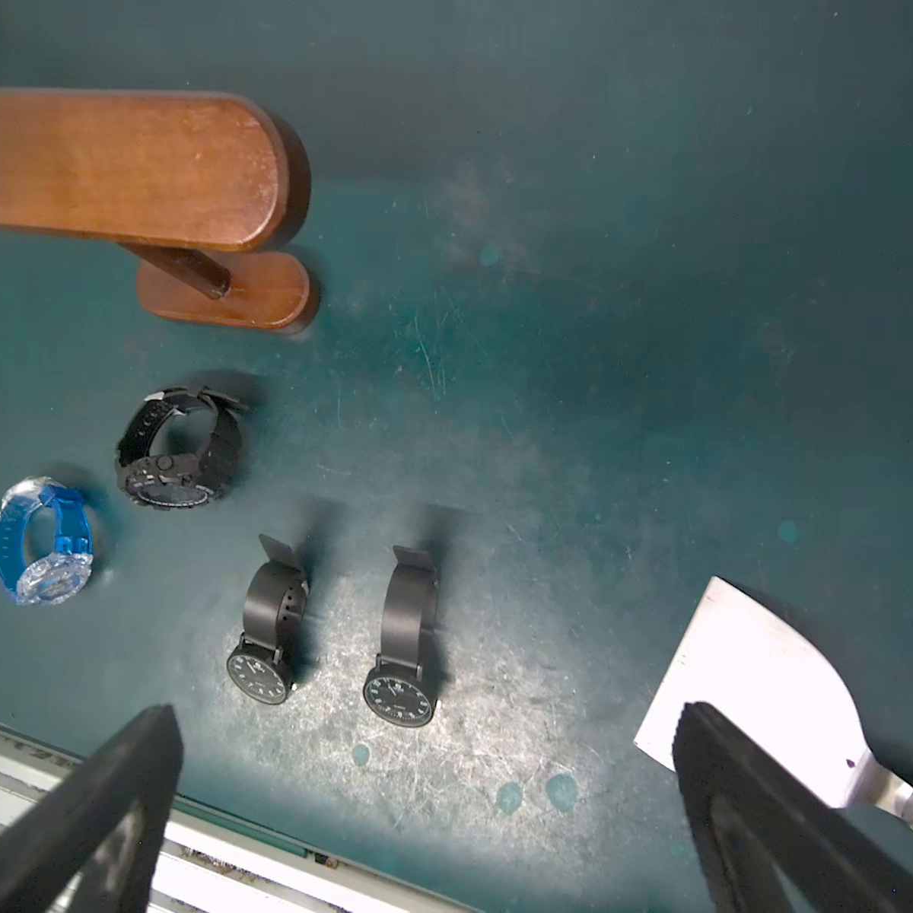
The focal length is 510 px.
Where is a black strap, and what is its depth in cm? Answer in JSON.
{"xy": [411, 597], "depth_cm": 26.8}
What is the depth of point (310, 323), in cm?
33.4
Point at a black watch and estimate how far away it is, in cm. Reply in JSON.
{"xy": [173, 480], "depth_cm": 29.1}
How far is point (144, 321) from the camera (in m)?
0.36
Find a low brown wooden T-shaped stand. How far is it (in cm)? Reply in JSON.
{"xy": [168, 173], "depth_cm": 18.1}
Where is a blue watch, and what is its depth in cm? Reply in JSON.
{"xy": [46, 581], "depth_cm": 32.0}
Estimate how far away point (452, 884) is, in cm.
28.4
